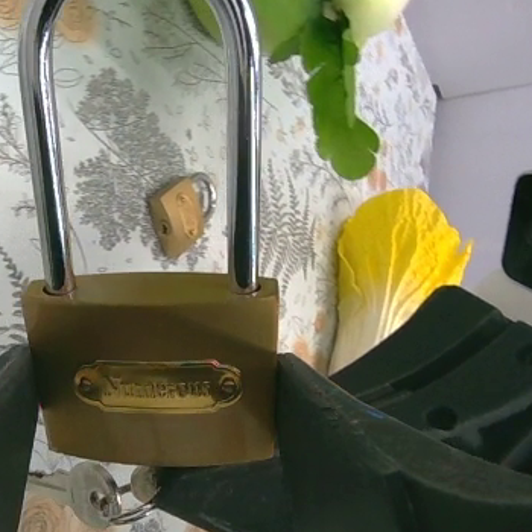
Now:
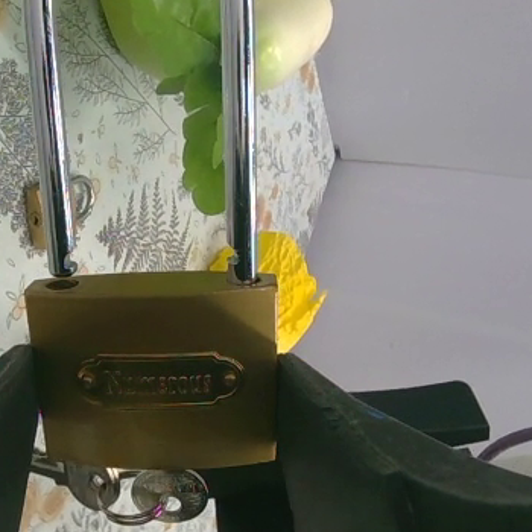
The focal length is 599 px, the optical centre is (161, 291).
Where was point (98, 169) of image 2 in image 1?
[211, 162]
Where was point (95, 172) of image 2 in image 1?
[209, 166]
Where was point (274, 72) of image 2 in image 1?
[384, 9]
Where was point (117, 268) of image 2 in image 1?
hidden
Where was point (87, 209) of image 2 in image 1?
[210, 206]
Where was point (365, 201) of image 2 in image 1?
[481, 136]
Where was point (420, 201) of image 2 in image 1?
out of view
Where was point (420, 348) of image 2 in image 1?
out of view
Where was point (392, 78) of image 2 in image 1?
out of view
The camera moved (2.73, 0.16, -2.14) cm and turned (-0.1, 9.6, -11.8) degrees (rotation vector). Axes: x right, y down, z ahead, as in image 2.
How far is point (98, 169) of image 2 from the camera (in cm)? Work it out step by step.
Same point in image 1: (211, 162)
Lens distortion: small
Corrected for the turn = (211, 162) rotated by (0.1, -9.6, 11.8) degrees = (137, 164)
Parallax in x = 137 - 98 = 39 px
Pixels from centre = 137 - 161 = -24 px
Depth = (focal length × move right - pixels from centre × move ahead) / parallax = (599 × 2.73 - (-24) × (-2.14)) / 39 = (1635.27 - 51.36) / 39 = 1583.91 / 39 = 40.6 cm
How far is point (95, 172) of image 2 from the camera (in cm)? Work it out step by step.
Same point in image 1: (209, 166)
Lens distortion: small
Corrected for the turn = (209, 166) rotated by (0.1, -9.6, 11.8) degrees = (134, 167)
Parallax in x = 134 - 95 = 39 px
Pixels from centre = 134 - 161 = -27 px
Depth = (focal length × move right - pixels from centre × move ahead) / parallax = (599 × 2.73 - (-27) × (-2.14)) / 39 = (1635.27 - 57.78) / 39 = 1577.49 / 39 = 40.4 cm
